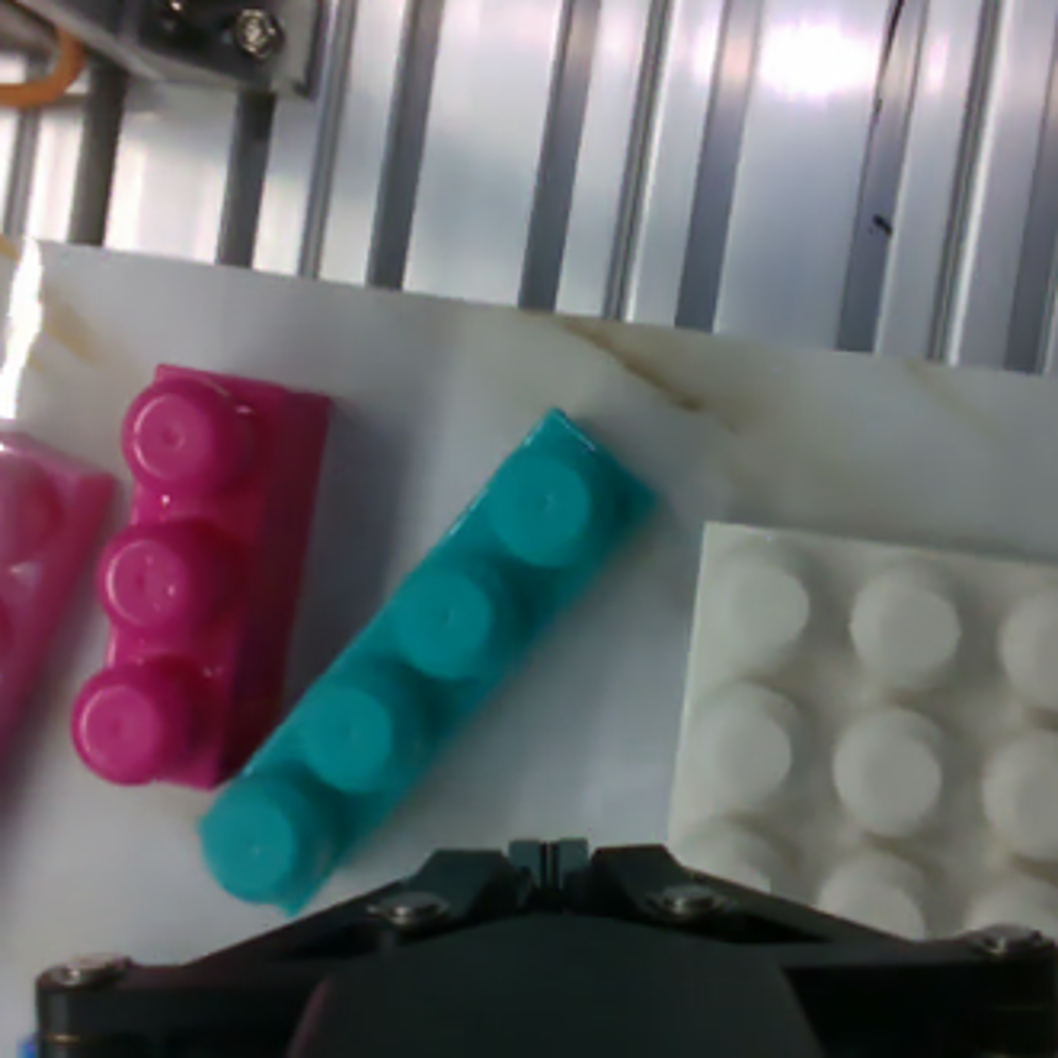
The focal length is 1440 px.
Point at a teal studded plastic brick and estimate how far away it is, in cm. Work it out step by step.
Location: (554, 516)
Endpoints: (230, 892), (605, 456)
Size in pixels = √((605 − 230)² + (892 − 456)²) = 575 px
True size ≈ 12.3 cm
Depth = focal length × true size / size in pixels = 1440 × 12.3 / 575 = 30.8 cm
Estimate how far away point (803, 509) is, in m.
0.35
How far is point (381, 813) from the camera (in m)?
0.33
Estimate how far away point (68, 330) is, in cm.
37.4
